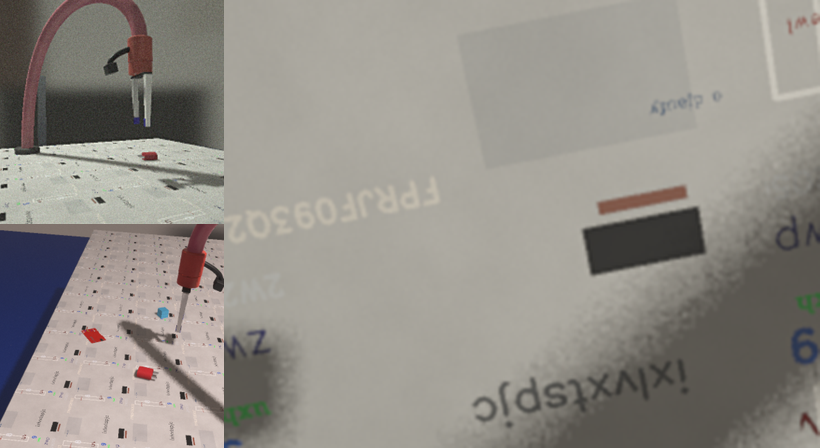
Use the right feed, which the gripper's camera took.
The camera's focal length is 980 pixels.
the surface at x=266, y=288 depth value: 0.254 metres
measured depth of the surface at x=249, y=353: 0.258 metres
the surface at x=236, y=10 observed depth: 0.238 metres
camera range to the surface at x=249, y=411: 0.262 metres
camera depth of the surface at x=752, y=205: 0.247 metres
